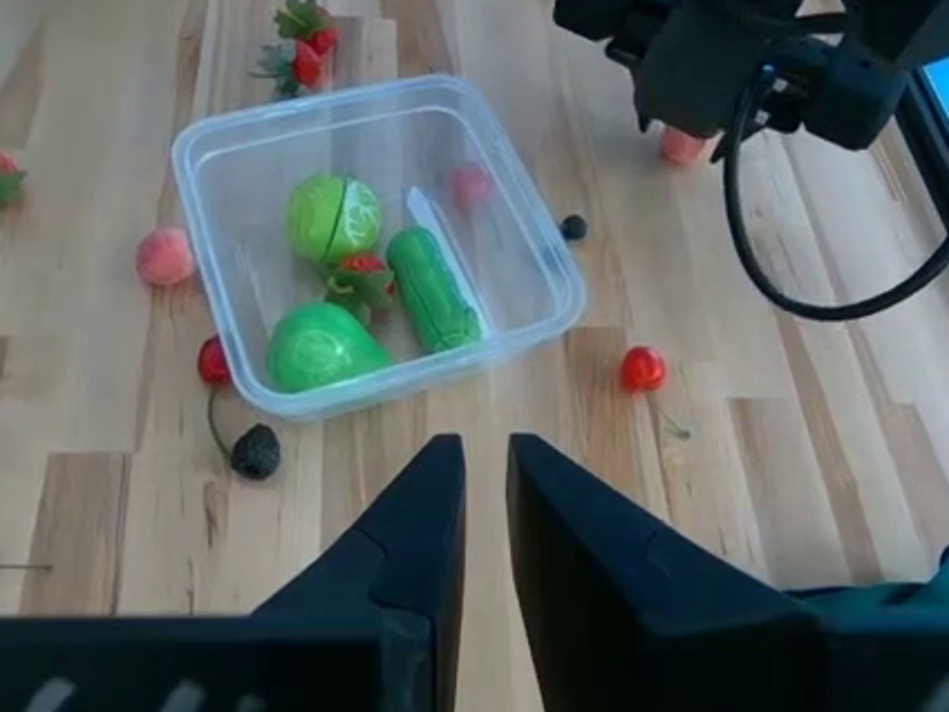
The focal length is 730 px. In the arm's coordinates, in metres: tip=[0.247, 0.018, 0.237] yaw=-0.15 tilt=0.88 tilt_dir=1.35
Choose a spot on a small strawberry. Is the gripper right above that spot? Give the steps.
Small strawberry: pixel (359, 278)
Spot straight below the gripper: (395, 657)
Gap right in the picture ~ -0.025 m
Gap up in the picture ~ 0.186 m
Picture right, in the arm's axes = (cos(yaw), sin(yaw)) = (cos(-0.15), sin(-0.15)) = (0.989, -0.149)
Picture up, in the arm's axes = (-sin(yaw), cos(yaw)) = (0.149, 0.989)
Move = gap right * picture right + gap up * picture up = -0.025 * (0.989, -0.149) + 0.186 * (0.149, 0.989) = (0.003, 0.188) m
Goal = tip + move = (0.247, 0.018) + (0.003, 0.188) = (0.250, 0.206) m
Distance to move = sqrt(0.003**2 + 0.188**2) = 0.188 m
Lined up (within 0.02 m)? 0.188 >= 0.02, so no
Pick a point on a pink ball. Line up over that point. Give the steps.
Pink ball: pixel (164, 256)
Spot straight below the gripper: (395, 657)
Gap right in the picture ~ -0.131 m
Gap up in the picture ~ 0.196 m
Picture right, in the arm's axes = (cos(yaw), sin(yaw)) = (cos(-0.15), sin(-0.15)) = (0.989, -0.149)
Picture up, in the arm's axes = (-sin(yaw), cos(yaw)) = (0.149, 0.989)
Move = gap right * picture right + gap up * picture up = -0.131 * (0.989, -0.149) + 0.196 * (0.149, 0.989) = (-0.100, 0.213) m
Goal = tip + move = (0.247, 0.018) + (-0.100, 0.213) = (0.147, 0.231) m
Distance to move = sqrt((-0.100)**2 + 0.213**2) = 0.235 m
Lined up to begin with (within 0.02 m)? 0.235 >= 0.02, so no
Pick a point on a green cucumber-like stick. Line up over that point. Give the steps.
Green cucumber-like stick: pixel (430, 289)
Spot straight below the gripper: (395, 657)
Gap right in the picture ~ 0.013 m
Gap up in the picture ~ 0.177 m
Picture right, in the arm's axes = (cos(yaw), sin(yaw)) = (cos(-0.15), sin(-0.15)) = (0.989, -0.149)
Picture up, in the arm's axes = (-sin(yaw), cos(yaw)) = (0.149, 0.989)
Move = gap right * picture right + gap up * picture up = 0.013 * (0.989, -0.149) + 0.177 * (0.149, 0.989) = (0.039, 0.173) m
Goal = tip + move = (0.247, 0.018) + (0.039, 0.173) = (0.286, 0.191) m
Distance to move = sqrt(0.039**2 + 0.173**2) = 0.177 m
Lined up to begin with (within 0.02 m)? 0.177 >= 0.02, so no
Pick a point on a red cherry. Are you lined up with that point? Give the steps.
Red cherry: pixel (643, 368)
Spot straight below the gripper: (395, 657)
Gap right in the picture ~ 0.129 m
Gap up in the picture ~ 0.144 m
Picture right, in the arm's axes = (cos(yaw), sin(yaw)) = (cos(-0.15), sin(-0.15)) = (0.989, -0.149)
Picture up, in the arm's axes = (-sin(yaw), cos(yaw)) = (0.149, 0.989)
Move = gap right * picture right + gap up * picture up = 0.129 * (0.989, -0.149) + 0.144 * (0.149, 0.989) = (0.149, 0.123) m
Goal = tip + move = (0.247, 0.018) + (0.149, 0.123) = (0.396, 0.141) m
Distance to move = sqrt(0.149**2 + 0.123**2) = 0.193 m
Lined up (within 0.02 m)? 0.193 >= 0.02, so no
